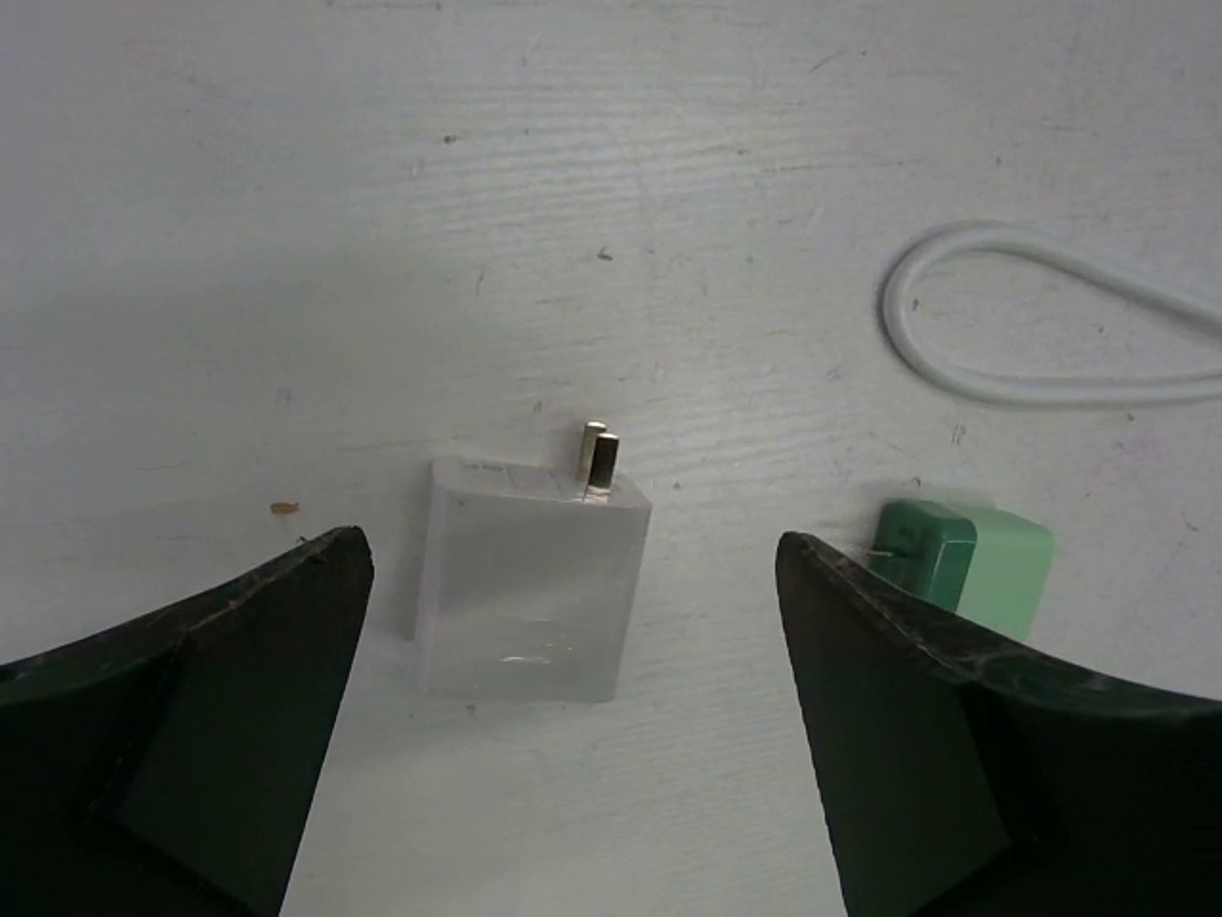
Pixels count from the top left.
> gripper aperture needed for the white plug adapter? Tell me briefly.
My estimate is 2.2 inches.
